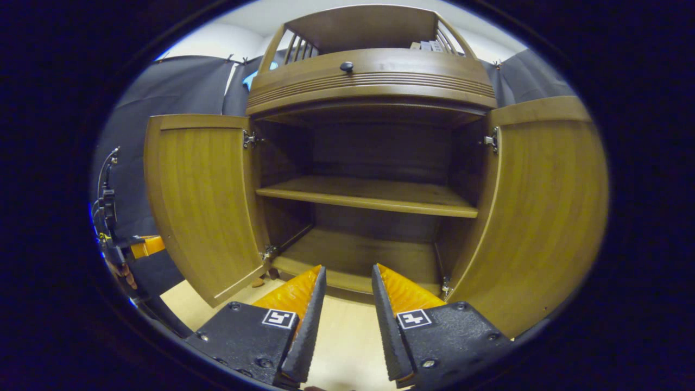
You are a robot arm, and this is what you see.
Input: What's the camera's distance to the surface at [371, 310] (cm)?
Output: 43.0 cm
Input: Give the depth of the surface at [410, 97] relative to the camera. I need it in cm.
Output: 23.3 cm
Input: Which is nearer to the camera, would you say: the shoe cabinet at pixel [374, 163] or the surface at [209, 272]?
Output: the surface at [209, 272]
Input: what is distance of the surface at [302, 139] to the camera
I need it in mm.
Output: 557 mm
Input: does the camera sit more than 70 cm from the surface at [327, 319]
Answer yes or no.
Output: no
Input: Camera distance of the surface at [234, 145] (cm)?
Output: 31.8 cm
